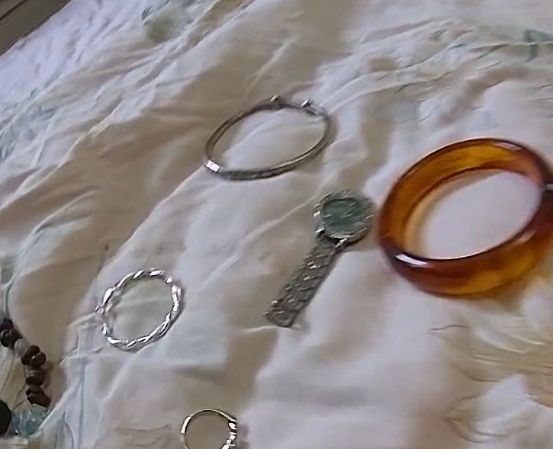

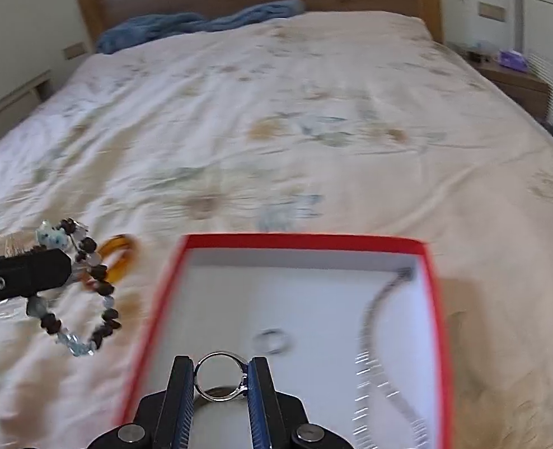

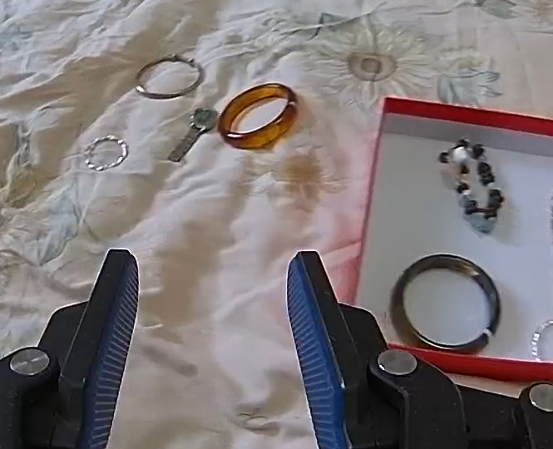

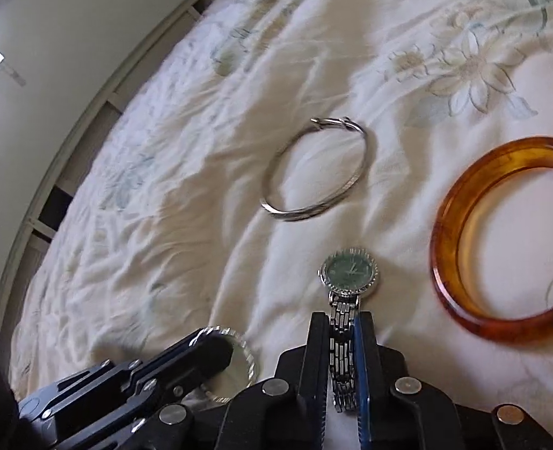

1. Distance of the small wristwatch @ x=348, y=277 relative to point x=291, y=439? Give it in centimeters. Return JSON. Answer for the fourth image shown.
{"result_cm": 7.7}
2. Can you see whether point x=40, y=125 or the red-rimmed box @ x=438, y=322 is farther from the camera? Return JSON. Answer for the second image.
{"result": "point x=40, y=125"}
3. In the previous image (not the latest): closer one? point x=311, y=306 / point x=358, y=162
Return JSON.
{"result": "point x=311, y=306"}
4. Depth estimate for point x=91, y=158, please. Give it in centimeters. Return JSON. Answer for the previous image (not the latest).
{"result_cm": 44.2}
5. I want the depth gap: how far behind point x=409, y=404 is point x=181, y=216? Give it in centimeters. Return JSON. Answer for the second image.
{"result_cm": 17.7}
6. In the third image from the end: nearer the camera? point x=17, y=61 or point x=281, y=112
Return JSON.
{"result": "point x=281, y=112"}
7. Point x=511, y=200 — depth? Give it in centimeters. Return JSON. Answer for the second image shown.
{"result_cm": 33.4}
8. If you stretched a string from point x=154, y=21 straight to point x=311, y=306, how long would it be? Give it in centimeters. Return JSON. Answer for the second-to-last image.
{"result_cm": 51.2}
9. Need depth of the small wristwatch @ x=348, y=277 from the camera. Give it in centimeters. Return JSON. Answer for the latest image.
{"result_cm": 13.0}
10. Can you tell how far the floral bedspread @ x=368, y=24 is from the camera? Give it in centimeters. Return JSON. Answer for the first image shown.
{"result_cm": 31.8}
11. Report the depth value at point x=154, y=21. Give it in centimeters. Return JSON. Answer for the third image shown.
{"result_cm": 53.2}
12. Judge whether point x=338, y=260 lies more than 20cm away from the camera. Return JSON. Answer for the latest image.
{"result": false}
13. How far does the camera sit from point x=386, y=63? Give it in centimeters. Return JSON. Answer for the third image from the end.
{"result_cm": 85.4}
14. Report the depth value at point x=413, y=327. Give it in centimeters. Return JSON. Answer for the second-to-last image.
{"result_cm": 31.6}
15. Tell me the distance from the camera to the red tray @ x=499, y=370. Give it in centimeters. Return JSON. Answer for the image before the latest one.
{"result_cm": 28.2}
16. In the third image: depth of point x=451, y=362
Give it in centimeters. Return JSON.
{"result_cm": 28.6}
